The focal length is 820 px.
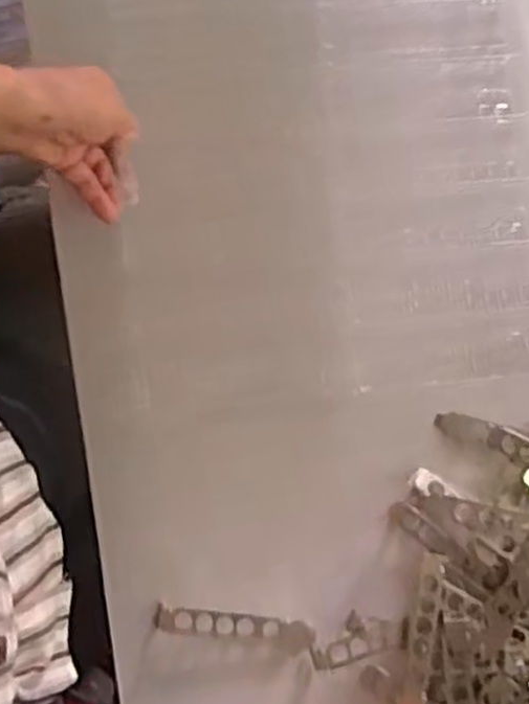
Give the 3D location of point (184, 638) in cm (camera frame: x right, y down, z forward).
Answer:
(-5.8, 21.2, 62.4)

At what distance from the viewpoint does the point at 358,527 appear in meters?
0.624

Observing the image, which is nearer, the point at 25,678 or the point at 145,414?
the point at 25,678

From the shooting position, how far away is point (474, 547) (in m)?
0.611

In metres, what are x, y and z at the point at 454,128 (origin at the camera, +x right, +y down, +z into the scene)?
(0.155, -0.183, 0.650)

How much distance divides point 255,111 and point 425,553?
366 millimetres

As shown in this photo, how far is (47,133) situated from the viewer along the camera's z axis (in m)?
0.539

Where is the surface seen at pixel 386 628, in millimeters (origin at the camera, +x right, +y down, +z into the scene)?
(90, 204, 608)

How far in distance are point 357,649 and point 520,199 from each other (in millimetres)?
368

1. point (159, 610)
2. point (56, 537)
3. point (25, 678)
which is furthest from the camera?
point (159, 610)

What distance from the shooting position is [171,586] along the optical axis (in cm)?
62.9

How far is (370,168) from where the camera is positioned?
2.121ft

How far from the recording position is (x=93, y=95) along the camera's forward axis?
565 mm

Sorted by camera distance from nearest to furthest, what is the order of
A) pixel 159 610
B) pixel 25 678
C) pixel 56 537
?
pixel 25 678
pixel 56 537
pixel 159 610

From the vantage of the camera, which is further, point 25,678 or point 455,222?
point 455,222

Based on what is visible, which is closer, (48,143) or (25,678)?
(25,678)

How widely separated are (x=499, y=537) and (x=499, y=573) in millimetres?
26

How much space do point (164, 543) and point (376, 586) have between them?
16.3cm

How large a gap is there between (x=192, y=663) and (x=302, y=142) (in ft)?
1.334

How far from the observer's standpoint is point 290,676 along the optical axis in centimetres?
61.9

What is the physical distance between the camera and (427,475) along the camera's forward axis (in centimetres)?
62.6

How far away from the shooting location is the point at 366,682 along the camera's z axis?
604 mm

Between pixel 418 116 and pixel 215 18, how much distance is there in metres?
0.183
